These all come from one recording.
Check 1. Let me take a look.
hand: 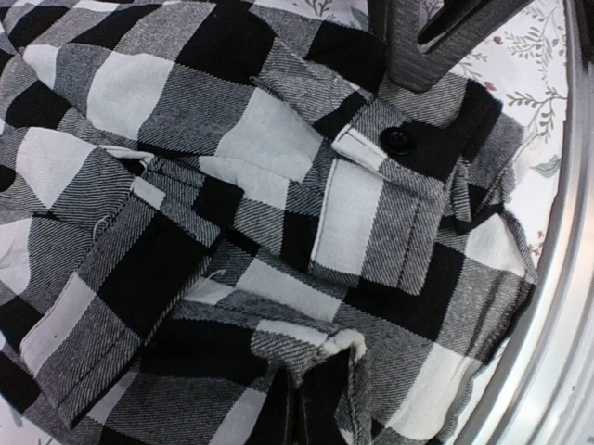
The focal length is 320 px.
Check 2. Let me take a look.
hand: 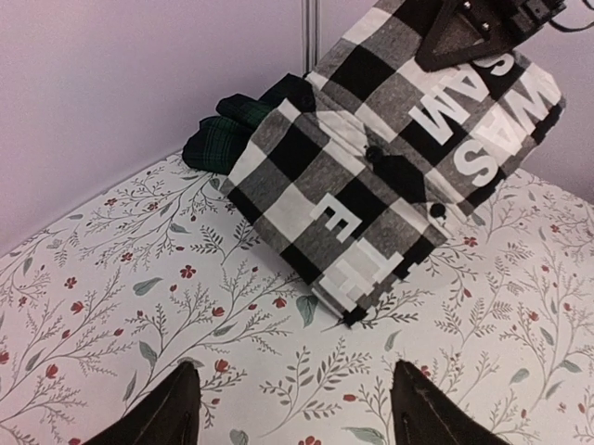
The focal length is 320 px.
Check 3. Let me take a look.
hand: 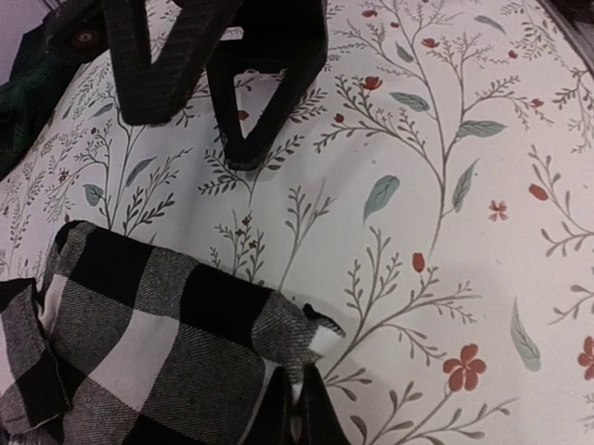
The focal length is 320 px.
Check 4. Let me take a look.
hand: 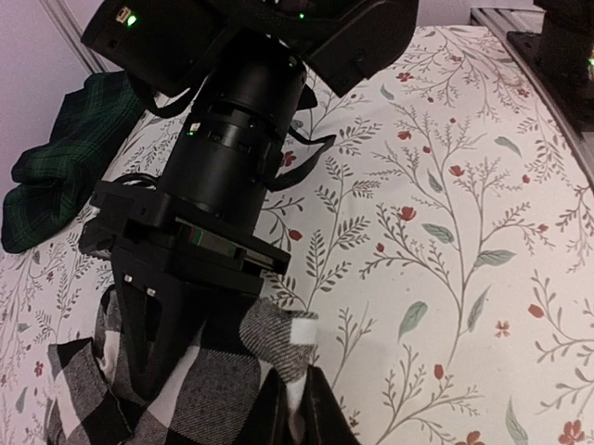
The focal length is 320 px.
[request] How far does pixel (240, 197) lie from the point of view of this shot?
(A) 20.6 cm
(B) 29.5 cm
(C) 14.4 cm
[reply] (C)
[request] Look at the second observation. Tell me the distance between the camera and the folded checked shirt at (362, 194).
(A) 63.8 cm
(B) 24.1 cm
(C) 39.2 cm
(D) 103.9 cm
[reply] (B)
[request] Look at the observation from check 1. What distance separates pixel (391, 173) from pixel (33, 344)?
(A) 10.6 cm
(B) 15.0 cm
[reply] (B)
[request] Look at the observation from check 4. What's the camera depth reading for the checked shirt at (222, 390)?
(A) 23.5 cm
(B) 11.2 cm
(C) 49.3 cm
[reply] (B)
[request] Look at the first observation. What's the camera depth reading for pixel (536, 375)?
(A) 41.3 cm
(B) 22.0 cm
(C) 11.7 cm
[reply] (C)
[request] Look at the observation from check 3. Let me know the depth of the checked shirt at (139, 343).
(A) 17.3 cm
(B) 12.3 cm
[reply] (B)
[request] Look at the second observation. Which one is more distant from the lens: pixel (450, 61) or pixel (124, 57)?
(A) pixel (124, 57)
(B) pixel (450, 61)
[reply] (A)
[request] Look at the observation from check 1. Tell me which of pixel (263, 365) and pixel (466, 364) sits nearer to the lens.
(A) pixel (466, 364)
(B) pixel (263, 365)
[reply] (B)
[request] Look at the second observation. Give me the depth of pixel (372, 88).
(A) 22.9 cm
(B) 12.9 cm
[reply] (A)
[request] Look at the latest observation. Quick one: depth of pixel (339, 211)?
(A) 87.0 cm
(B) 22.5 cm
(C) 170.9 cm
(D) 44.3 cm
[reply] (B)
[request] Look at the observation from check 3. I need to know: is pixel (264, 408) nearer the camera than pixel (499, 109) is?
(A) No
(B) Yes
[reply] (B)
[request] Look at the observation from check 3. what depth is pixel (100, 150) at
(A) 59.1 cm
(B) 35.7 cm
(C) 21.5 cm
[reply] (C)
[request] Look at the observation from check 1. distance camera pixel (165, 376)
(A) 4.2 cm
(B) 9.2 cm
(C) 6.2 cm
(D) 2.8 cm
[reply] (B)
